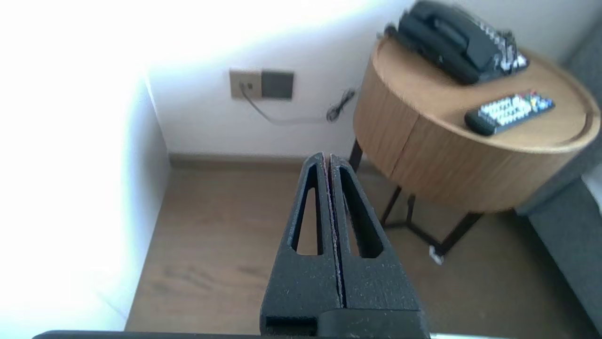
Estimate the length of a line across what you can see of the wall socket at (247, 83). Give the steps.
Real size: about 8.8 cm
Opposite edges: (230, 83), (261, 84)
Apparent size = sqrt((261 - 230)^2 + (84 - 83)^2) = 31 px
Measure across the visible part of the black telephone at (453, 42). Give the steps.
Real size: about 23.6 cm
Opposite edges: (401, 17), (516, 72)
Apparent size = sqrt((516 - 401)^2 + (72 - 17)^2) = 127 px
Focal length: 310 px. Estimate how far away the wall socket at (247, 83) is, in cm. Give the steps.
Distance from the camera = focal length * real size / apparent size = 310 * 8.8 / 31 = 88.0 cm
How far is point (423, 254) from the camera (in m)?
0.972
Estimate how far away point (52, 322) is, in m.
0.526
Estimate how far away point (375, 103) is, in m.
0.558
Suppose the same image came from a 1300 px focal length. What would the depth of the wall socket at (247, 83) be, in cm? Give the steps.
Distance from the camera = focal length * real size / apparent size = 1300 * 8.8 / 31 = 369.0 cm
